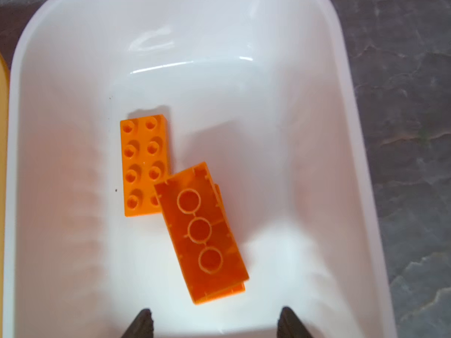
If the camera wanted to lean toward the orange brick located at (143,132), which way would it lean, right or left?
a) right b) left
b)
Starting at the middle of the photo, does the path to the orange brick located at (143,132) head away from or towards the left border?
a) away from b) towards
b)
